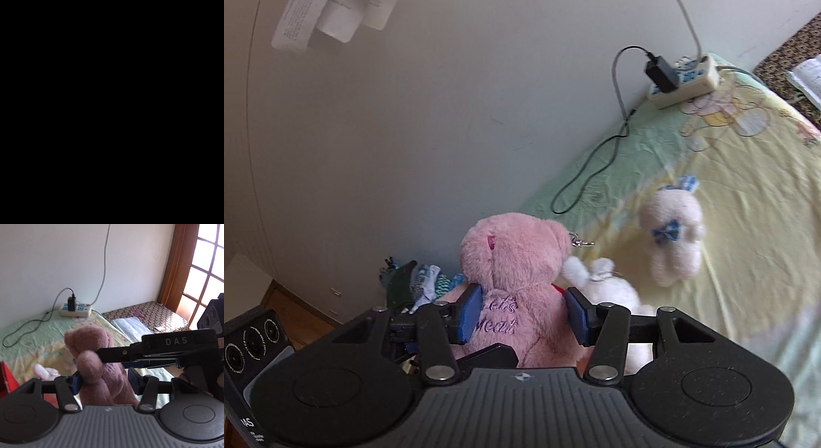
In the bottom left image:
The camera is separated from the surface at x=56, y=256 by 49.6 cm.
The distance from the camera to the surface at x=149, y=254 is 88.1 cm.
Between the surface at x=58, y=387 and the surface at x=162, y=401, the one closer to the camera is the surface at x=58, y=387.
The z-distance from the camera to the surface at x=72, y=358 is 36.7 cm.
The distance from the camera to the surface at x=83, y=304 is 67.0 cm.
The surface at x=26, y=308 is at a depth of 53.6 cm.
